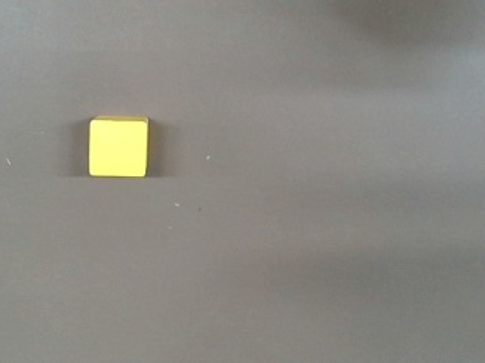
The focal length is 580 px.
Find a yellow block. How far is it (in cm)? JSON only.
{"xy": [116, 137], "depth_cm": 50.4}
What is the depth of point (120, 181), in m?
0.56
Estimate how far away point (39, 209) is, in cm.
56.3
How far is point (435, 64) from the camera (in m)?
0.55
